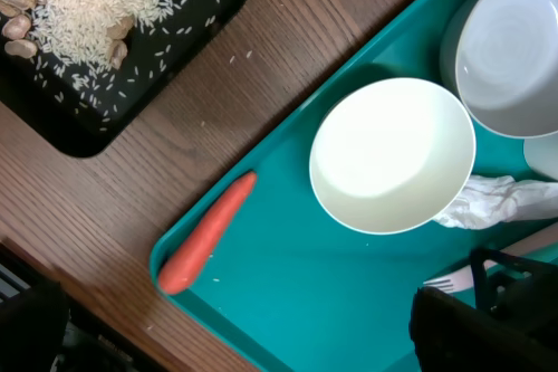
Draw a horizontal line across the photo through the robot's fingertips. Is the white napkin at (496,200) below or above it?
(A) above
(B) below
A

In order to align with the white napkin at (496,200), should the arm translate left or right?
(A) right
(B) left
A

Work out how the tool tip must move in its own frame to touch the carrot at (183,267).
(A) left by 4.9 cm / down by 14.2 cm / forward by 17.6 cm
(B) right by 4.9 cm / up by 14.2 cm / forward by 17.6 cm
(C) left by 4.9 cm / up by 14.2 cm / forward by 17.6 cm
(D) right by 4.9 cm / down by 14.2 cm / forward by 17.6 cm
A

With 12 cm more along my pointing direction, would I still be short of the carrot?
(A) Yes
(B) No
A

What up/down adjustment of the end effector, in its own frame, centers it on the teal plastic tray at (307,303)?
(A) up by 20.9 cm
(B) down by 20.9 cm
B

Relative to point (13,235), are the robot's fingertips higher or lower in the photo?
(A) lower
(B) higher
A

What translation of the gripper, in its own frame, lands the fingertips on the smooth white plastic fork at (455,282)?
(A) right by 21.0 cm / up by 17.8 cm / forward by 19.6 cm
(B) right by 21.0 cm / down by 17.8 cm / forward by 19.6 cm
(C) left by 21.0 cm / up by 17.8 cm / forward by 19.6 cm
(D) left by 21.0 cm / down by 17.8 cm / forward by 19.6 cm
B

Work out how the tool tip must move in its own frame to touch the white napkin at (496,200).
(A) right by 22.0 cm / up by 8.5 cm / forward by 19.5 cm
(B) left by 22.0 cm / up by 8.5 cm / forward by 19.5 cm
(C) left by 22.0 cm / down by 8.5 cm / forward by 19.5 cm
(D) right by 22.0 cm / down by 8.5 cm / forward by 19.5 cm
D

